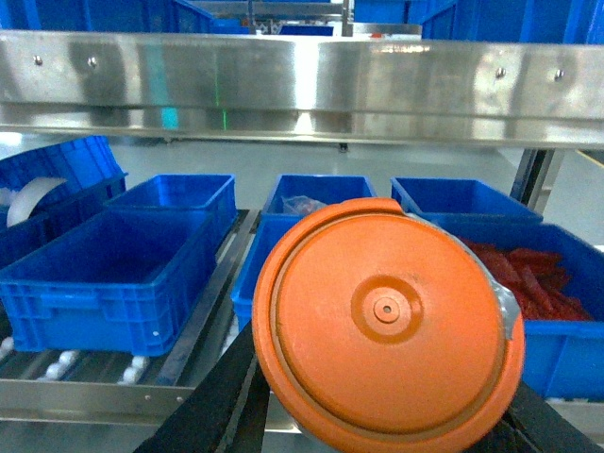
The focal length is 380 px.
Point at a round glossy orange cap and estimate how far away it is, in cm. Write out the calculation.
Position in the image: (384, 349)
Edges: (283, 237), (481, 435)
Size in the image = √((481 − 283)² + (435 − 237)²) = 280 px
True size ≈ 4.7 cm
Depth = focal length × true size ÷ size in the image = 380 × 4.7 ÷ 280 = 6.4 cm
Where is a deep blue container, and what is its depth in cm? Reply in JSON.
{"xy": [61, 309], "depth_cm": 69.7}
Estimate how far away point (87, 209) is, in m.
1.237
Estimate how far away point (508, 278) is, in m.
0.880
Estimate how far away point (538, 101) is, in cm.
38.4
